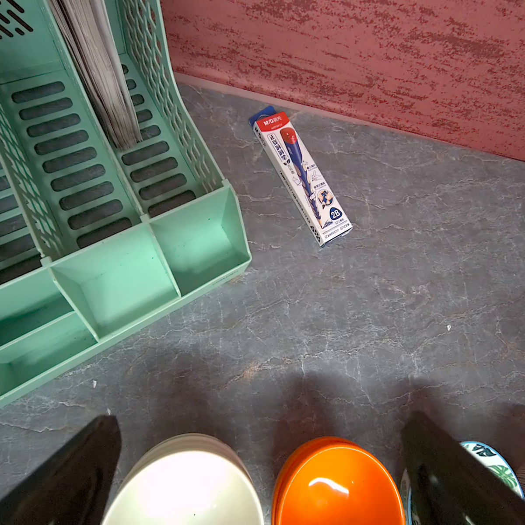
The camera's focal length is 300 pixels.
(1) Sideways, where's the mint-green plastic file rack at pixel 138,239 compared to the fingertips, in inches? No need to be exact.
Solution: 4 inches left.
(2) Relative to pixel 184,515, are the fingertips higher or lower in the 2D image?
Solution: Higher.
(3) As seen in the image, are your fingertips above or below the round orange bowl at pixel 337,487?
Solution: Above.
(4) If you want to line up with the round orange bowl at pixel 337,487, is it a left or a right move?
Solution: Right.
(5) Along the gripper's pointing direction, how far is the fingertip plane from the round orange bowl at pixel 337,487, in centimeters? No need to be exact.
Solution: Roughly 10 centimeters.
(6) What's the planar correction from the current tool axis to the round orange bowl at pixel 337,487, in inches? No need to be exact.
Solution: 3 inches right, 9 inches down.
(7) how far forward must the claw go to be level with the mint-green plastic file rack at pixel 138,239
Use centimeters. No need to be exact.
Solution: Roughly 19 centimeters.
